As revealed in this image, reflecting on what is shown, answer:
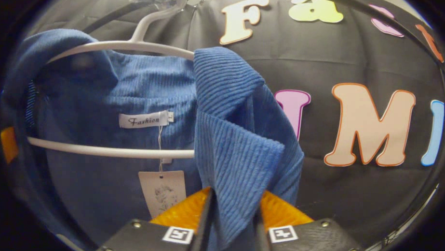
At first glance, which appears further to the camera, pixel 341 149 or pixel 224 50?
pixel 341 149

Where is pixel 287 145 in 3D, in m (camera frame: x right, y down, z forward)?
(0.082, 0.029, 0.181)

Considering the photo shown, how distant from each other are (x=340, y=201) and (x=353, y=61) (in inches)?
21.96

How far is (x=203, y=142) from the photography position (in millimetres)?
114

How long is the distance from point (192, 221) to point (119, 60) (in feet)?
0.607

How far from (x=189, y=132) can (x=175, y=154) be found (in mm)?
30

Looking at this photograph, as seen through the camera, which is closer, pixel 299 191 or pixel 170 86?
pixel 170 86

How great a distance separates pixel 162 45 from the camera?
3.94 inches

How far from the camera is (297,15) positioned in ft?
1.415

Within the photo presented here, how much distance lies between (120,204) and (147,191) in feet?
0.141

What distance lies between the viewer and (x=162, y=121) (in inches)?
5.33

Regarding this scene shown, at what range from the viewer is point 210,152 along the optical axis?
11.0cm

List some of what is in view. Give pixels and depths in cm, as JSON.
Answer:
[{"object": "white neck label", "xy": [143, 119], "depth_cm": 12.9}, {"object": "jacket", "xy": [232, 140], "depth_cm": 8.9}, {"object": "paper tag", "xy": [162, 191], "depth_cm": 14.1}]

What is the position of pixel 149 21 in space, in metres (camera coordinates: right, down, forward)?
(-0.065, -0.100, 0.092)

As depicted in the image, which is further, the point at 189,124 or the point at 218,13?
the point at 218,13

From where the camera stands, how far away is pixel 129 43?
0.087 meters

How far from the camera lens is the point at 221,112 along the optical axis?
10.2cm

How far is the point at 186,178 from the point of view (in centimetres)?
15.1
